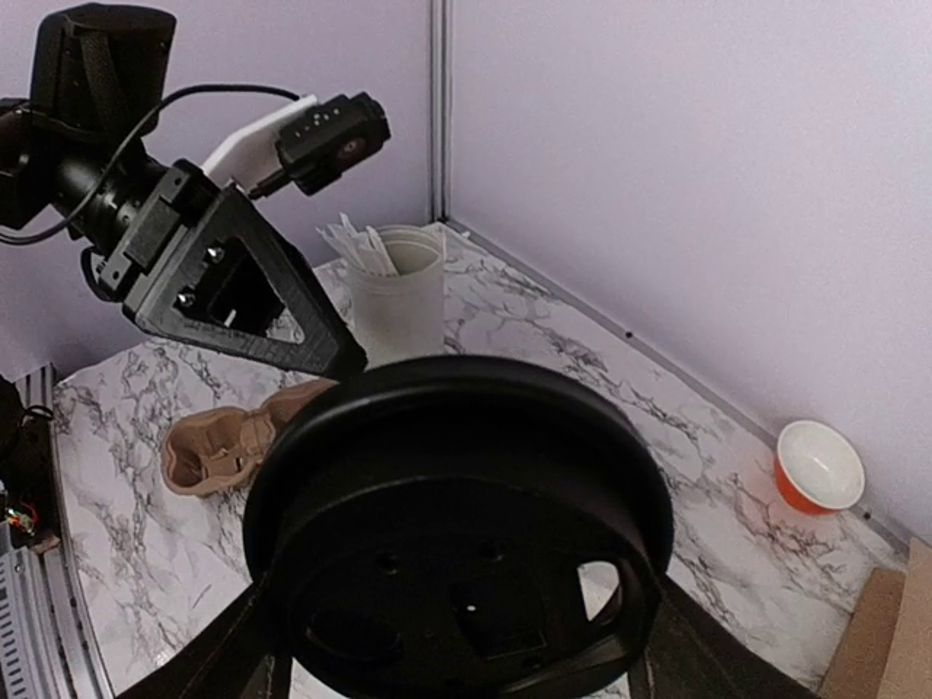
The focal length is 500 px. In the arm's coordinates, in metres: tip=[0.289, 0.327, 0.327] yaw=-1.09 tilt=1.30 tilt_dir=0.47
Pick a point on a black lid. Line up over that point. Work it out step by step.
Black lid: at (459, 524)
Spot straight below the gripper: (459, 600)
Gap right in the picture ≈ -0.001 m
Gap up in the picture ≈ 0.000 m
Picture right, in the arm's axes = (cos(yaw), sin(yaw)) = (cos(-1.09), sin(-1.09)) = (0.462, -0.887)
Picture up, in the arm's axes = (-sin(yaw), cos(yaw)) = (0.887, 0.462)
Move = gap right × picture right + gap up × picture up = -0.001 × (0.462, -0.887) + 0.000 × (0.887, 0.462) = (0.000, 0.001) m
New position = tip + move = (0.289, 0.327) + (0.000, 0.001) = (0.289, 0.328) m
Distance to move = √(0.000² + 0.001²) = 0.001 m
Lined up before moving (within 0.02 m)? 0.001 < 0.02, so yes
